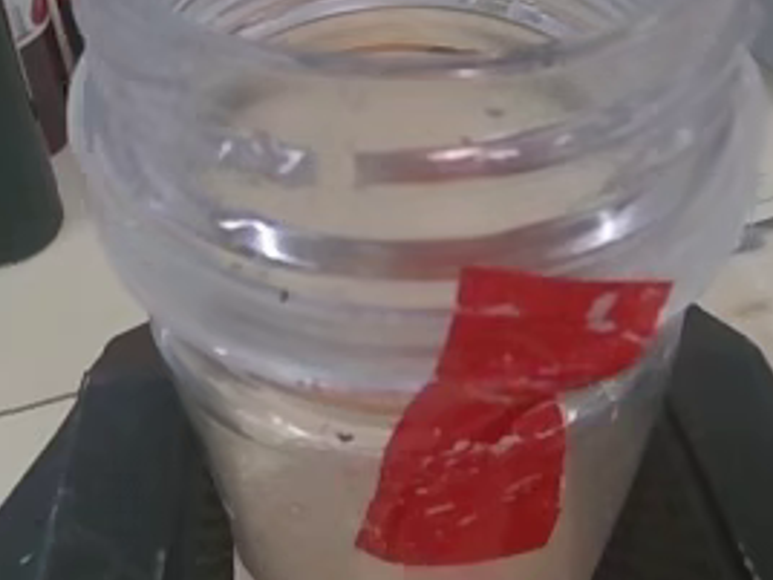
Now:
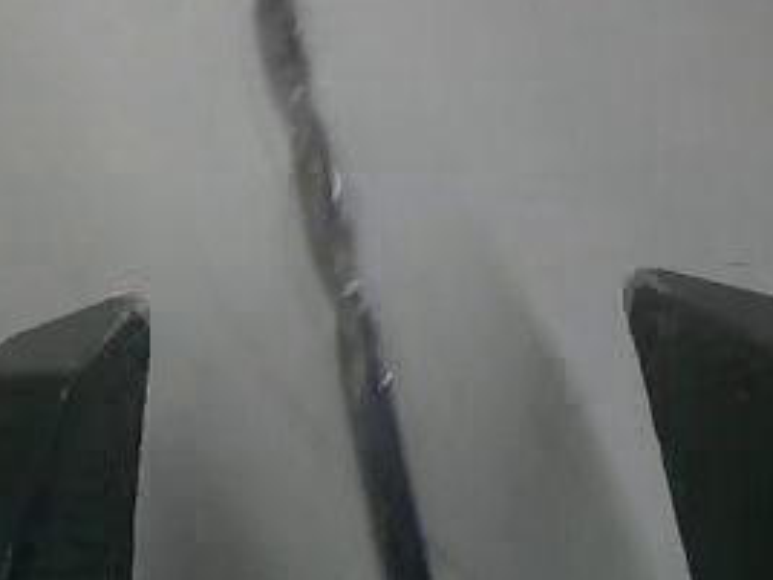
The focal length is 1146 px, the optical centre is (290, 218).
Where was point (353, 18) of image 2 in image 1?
out of view
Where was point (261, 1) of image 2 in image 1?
out of view
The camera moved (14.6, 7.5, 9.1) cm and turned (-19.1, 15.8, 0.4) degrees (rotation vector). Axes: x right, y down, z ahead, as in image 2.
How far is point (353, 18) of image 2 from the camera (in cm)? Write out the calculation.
In image 1: out of view, so can't triangulate
Depth ~ 14.4 cm
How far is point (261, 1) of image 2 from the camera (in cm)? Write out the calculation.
In image 1: out of view, so can't triangulate
Depth ~ 14.5 cm
